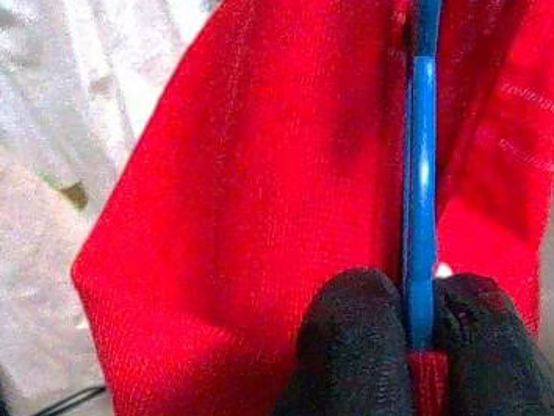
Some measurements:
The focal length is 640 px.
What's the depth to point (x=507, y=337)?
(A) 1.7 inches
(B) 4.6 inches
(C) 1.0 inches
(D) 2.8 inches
(D) 2.8 inches
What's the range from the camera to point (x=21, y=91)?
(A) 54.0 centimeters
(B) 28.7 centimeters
(A) 54.0 centimeters
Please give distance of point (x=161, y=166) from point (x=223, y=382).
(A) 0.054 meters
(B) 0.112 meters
(A) 0.054 meters
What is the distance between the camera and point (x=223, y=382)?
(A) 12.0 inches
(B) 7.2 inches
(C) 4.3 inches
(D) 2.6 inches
(C) 4.3 inches
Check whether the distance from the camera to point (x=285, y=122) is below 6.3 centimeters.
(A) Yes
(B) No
(B) No
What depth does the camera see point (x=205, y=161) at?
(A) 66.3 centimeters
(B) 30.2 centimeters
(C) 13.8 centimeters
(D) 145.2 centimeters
(C) 13.8 centimeters
